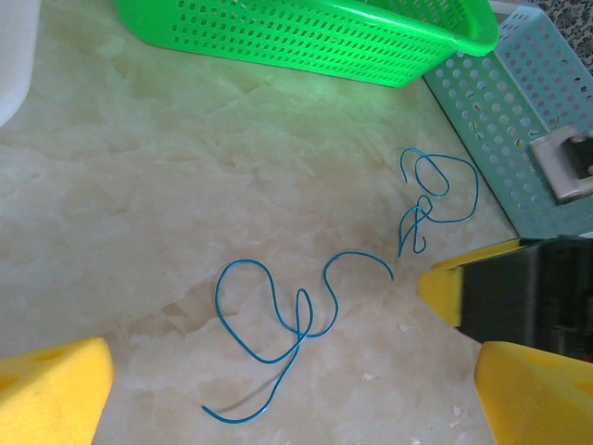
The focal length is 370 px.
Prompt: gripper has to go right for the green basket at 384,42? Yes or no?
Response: yes

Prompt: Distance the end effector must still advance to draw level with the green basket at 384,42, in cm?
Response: 27.8 centimetres

